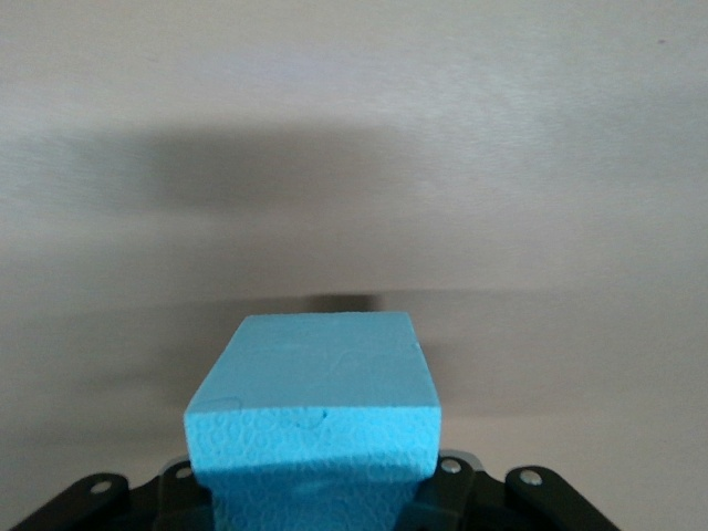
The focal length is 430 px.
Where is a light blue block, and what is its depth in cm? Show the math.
Location: (313, 414)
Edges: (185, 420), (439, 420)
Size in the image = 439 − 185 = 254 px
Real size ≈ 5.8 cm
Distance from the camera = focal length × real size / size in the image = 430 × 5.8 / 254 = 9.8 cm
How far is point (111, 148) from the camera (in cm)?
16.5
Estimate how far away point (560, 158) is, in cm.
16.7
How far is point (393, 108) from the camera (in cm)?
16.2
